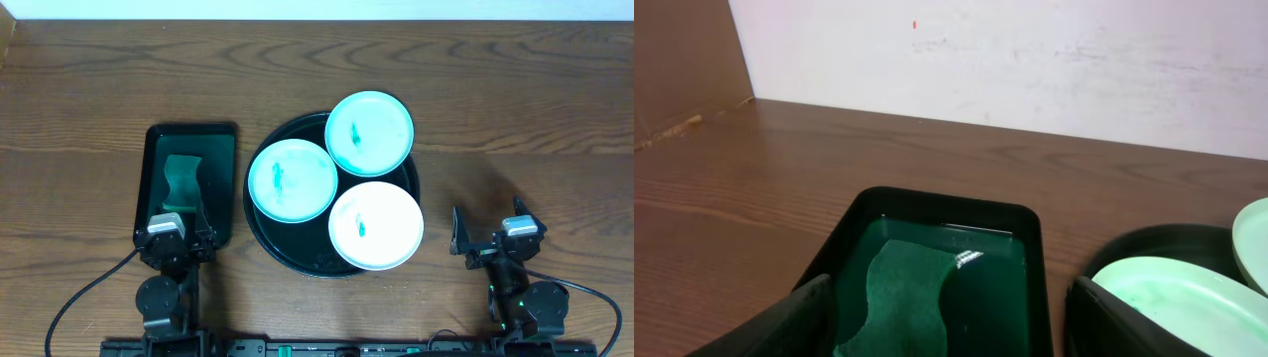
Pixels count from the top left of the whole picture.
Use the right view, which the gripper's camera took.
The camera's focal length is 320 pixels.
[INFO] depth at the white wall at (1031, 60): 53cm
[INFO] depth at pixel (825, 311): 9cm
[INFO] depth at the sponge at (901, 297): 25cm
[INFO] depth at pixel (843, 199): 40cm
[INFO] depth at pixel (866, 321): 23cm
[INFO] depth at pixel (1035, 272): 30cm
